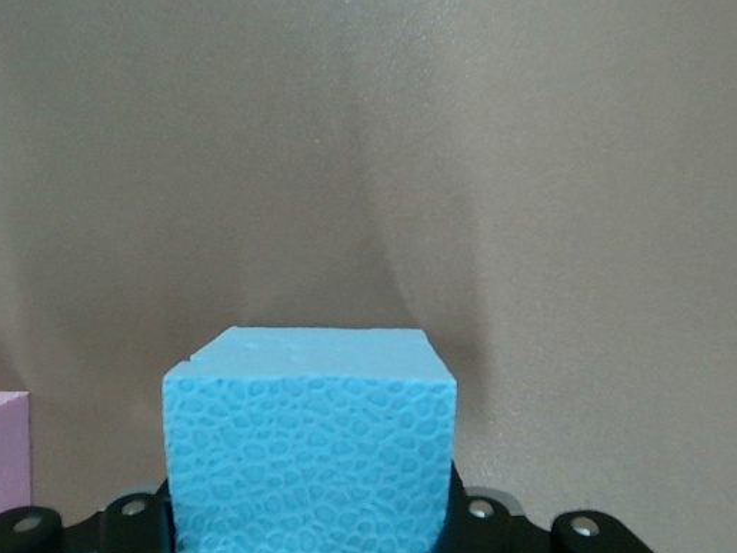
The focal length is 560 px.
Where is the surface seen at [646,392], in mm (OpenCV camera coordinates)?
(86, 36, 173)

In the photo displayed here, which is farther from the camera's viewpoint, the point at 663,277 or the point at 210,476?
the point at 663,277

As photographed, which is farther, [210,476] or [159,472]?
[159,472]

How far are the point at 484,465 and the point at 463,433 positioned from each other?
12 mm

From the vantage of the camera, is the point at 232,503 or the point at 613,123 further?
the point at 613,123

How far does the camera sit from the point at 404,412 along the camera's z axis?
0.11 m

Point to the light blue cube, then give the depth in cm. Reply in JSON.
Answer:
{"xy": [304, 467], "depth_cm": 10.9}

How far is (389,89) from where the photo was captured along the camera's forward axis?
170 mm

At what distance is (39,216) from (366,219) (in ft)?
0.34

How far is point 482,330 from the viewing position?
0.567 feet

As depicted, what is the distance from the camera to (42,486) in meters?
0.18

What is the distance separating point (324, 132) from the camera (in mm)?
171

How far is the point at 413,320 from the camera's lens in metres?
0.17

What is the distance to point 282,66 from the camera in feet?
0.56

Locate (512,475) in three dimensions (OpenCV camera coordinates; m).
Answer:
(0.045, 0.062, 0.174)

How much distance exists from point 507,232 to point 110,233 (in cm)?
12.4

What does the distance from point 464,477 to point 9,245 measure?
0.16 m

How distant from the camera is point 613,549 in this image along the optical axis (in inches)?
4.02
